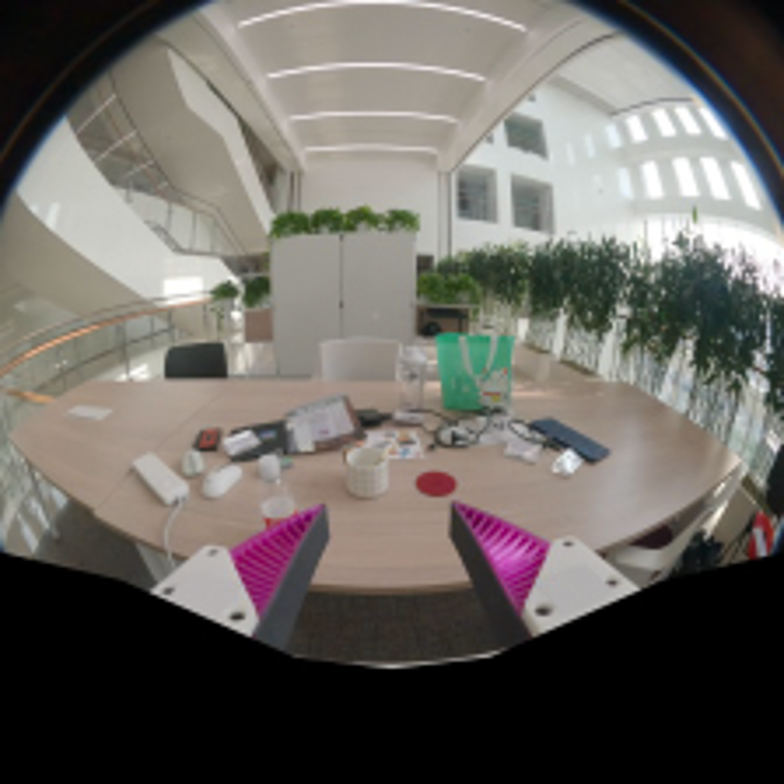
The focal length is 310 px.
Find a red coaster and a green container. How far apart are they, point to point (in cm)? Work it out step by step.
Red coaster: pixel (435, 484), depth ≈ 63.3 cm
Green container: pixel (474, 372), depth ≈ 95.9 cm
Difference across the image ≈ 30.9 cm
Depth difference = 95.9 - 63.3 = 32.6 cm
Straight-line distance = √(difference across the image² + depth difference²) = √(30.9² + 32.6²) = 44.9 cm
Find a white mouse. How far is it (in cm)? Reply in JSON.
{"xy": [215, 484], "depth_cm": 53.5}
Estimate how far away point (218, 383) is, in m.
1.241
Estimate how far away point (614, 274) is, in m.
2.289
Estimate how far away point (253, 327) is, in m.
3.162
